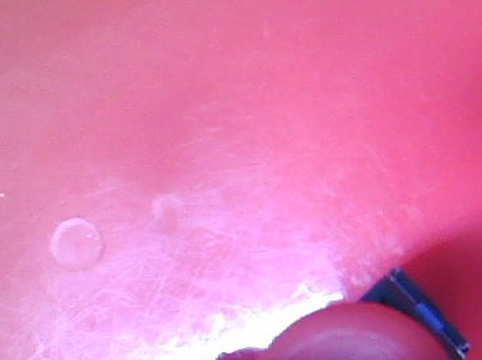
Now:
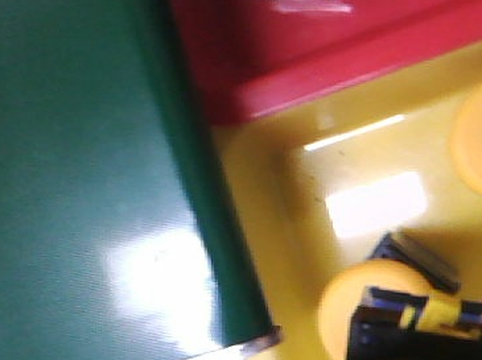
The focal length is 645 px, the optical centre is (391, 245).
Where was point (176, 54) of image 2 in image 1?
out of view
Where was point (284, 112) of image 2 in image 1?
out of view
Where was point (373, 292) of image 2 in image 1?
moved
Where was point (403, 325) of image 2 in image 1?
moved
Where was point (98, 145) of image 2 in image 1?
out of view
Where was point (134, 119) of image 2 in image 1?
out of view
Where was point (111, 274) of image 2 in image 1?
out of view
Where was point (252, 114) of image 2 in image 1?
out of view
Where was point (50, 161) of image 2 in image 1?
out of view
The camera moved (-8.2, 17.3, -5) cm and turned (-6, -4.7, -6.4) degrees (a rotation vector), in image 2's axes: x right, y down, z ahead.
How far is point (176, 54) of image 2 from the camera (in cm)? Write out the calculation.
In image 1: out of view, so can't triangulate
Depth ≈ 21.9 cm
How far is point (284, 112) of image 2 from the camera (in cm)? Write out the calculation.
In image 1: out of view, so can't triangulate
Depth ≈ 24.6 cm
